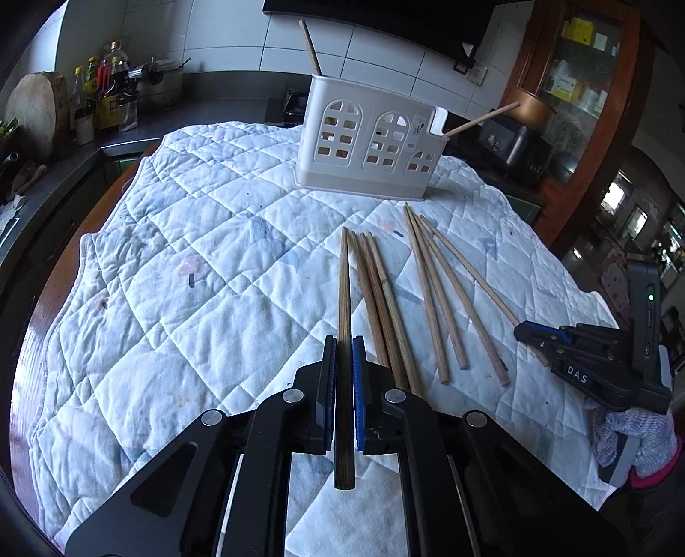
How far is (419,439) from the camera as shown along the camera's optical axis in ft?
0.178

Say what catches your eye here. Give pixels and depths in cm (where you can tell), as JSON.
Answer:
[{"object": "dark wooden chopstick", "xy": [343, 300]}, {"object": "white quilted cloth", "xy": [171, 300], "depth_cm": 16.8}]

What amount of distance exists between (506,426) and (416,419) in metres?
0.162

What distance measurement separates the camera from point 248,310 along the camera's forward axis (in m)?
0.181

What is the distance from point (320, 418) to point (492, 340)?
207mm

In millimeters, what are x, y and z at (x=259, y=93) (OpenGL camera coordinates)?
(-335, 716, -808)

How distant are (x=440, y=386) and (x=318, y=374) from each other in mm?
124

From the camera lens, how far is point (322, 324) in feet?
0.618

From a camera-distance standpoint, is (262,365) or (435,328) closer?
(262,365)

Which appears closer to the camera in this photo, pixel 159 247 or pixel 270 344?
pixel 270 344

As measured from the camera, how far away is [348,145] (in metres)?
0.286

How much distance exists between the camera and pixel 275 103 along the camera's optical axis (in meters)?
0.783

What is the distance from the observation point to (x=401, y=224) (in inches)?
12.23

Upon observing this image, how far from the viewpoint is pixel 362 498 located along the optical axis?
10.9 centimetres

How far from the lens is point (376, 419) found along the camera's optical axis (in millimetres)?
67

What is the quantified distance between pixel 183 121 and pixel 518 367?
33.41 inches

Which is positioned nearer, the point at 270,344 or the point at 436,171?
the point at 270,344

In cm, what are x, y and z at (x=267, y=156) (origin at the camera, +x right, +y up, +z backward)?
(-12.1, 18.8, -36.9)
